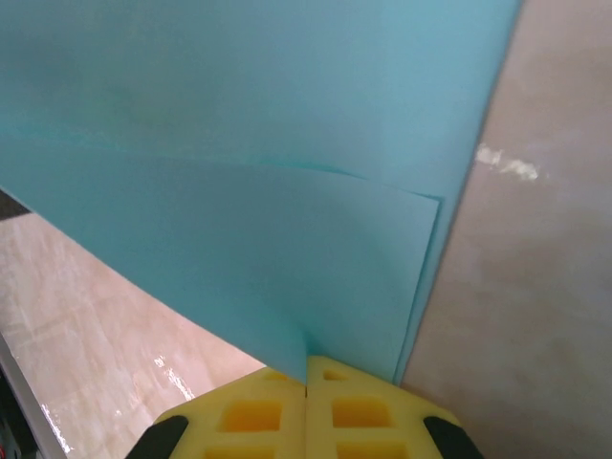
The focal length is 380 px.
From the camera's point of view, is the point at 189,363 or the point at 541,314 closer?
the point at 541,314

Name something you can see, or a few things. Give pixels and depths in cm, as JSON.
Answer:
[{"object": "paper", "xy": [287, 143], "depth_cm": 9.0}]

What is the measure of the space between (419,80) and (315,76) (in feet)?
0.08

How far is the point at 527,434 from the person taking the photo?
66mm

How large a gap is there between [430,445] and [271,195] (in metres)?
0.06

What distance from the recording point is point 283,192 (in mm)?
91

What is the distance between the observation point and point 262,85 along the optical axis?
92 mm

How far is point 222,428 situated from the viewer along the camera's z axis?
0.211 feet

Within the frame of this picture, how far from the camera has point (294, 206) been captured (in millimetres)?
90

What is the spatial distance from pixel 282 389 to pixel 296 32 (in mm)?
76

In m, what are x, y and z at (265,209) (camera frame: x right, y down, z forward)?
(-0.010, -0.006, 0.094)

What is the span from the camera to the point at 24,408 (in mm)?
287

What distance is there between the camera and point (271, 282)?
94 millimetres

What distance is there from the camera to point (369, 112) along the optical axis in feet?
0.25

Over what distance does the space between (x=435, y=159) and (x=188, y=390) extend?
117mm

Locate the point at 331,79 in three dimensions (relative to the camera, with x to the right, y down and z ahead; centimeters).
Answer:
(0.5, -3.3, 8.1)

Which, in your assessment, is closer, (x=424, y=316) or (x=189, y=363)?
(x=424, y=316)
